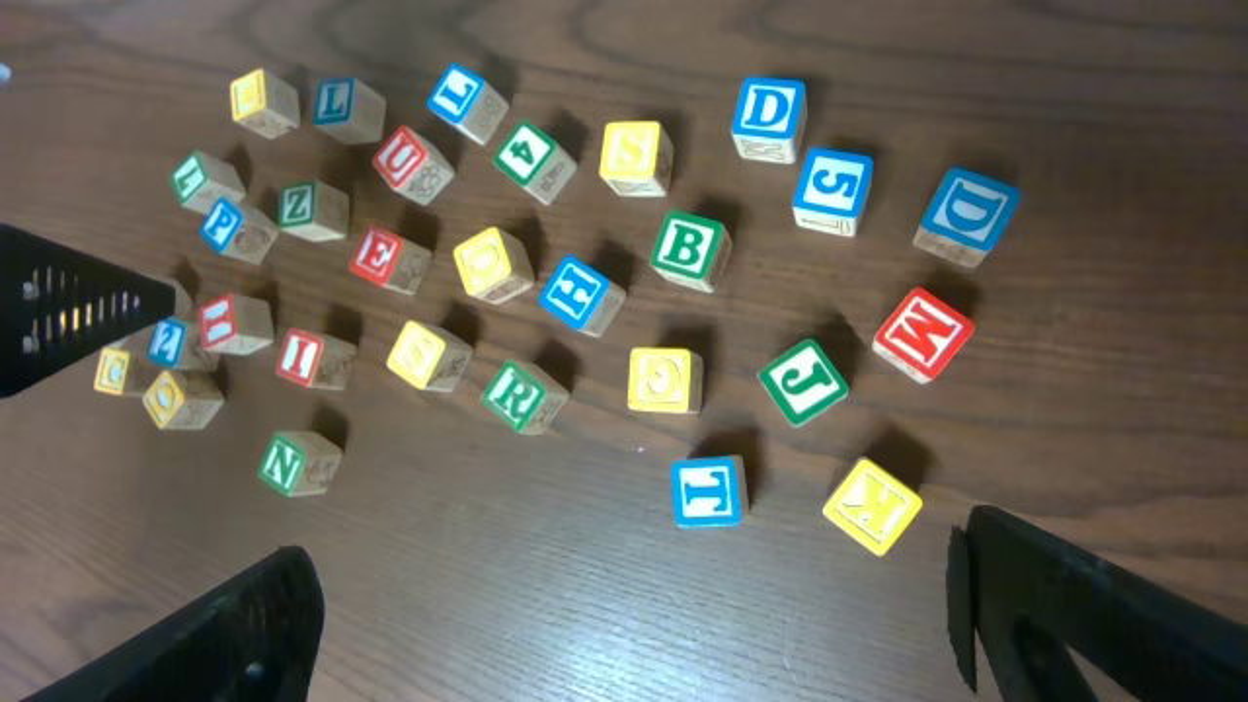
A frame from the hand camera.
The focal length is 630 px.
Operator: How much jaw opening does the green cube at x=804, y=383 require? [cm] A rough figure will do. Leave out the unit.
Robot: 3
